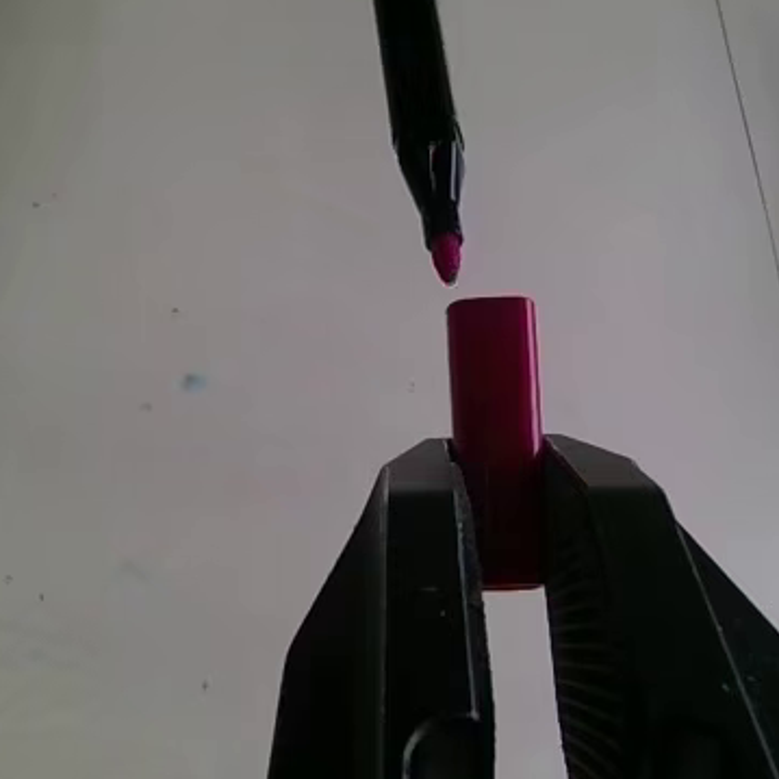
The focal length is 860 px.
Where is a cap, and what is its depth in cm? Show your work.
Position in the image: (493, 396)
Edge pixels: (489, 299), (507, 589)
Size in pixels = √((507 − 489)² + (589 − 299)²) = 291 px
Real size ≈ 3.4 cm
Distance = focal length × real size / size in pixels = 860 × 3.4 / 291 = 10.0 cm
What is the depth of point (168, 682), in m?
0.156
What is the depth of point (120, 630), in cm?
15.4
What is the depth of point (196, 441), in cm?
17.3
